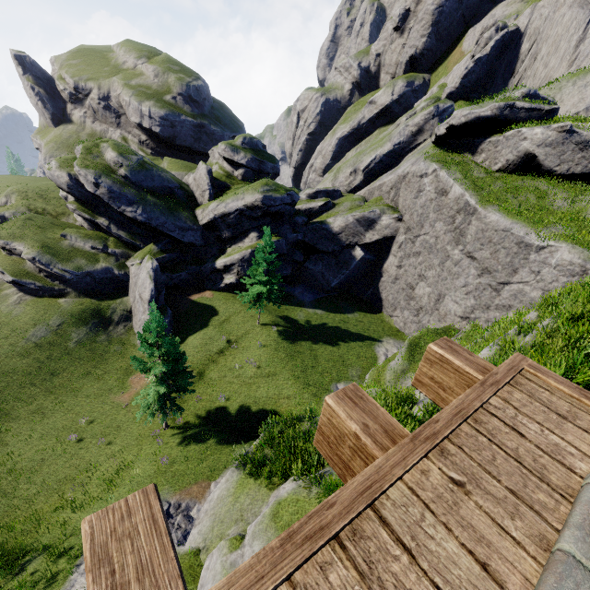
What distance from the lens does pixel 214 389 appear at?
26.4 m

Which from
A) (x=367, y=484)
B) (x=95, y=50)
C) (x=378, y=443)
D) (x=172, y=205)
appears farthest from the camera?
(x=95, y=50)

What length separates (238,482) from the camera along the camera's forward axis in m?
11.6

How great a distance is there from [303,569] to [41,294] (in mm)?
41629

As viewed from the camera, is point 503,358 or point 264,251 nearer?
point 503,358

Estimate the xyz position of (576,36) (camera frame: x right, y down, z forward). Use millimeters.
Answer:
(35532, -32625, 37219)

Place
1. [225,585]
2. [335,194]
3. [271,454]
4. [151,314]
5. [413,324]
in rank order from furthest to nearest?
1. [335,194]
2. [413,324]
3. [151,314]
4. [271,454]
5. [225,585]

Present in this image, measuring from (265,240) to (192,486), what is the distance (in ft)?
63.9

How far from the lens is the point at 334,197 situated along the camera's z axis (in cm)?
4109

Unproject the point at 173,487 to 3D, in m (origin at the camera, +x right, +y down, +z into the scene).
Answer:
(-6.86, 10.87, 16.69)

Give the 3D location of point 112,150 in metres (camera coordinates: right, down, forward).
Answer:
(-20.46, -16.22, 33.16)

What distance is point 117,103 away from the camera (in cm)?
5244

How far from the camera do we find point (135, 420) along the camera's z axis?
938 inches

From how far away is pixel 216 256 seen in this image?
122ft

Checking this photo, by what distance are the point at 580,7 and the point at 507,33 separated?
750 cm

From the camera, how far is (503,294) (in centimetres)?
2262

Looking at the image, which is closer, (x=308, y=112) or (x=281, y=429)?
(x=281, y=429)

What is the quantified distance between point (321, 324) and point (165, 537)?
3287cm

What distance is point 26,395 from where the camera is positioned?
989 inches

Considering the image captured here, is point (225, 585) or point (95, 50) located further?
point (95, 50)

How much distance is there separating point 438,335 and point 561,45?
44736 millimetres

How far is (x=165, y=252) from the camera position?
3597cm

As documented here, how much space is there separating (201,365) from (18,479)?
557 inches
